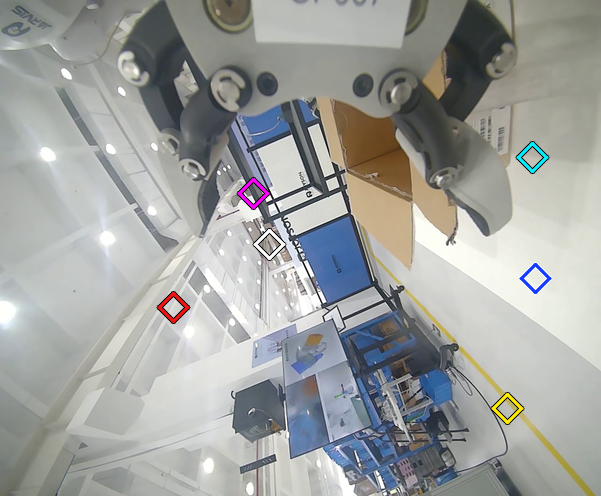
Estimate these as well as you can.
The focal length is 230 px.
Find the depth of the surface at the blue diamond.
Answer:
34 cm
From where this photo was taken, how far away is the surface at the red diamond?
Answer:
696 cm
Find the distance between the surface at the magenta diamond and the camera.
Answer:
110 cm
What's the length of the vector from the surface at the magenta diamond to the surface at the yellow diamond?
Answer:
253 cm
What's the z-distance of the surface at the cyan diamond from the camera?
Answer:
28 cm
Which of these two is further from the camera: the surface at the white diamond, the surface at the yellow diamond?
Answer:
the surface at the white diamond
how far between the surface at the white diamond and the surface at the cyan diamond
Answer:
796 cm
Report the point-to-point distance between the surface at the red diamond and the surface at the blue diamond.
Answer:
841 cm
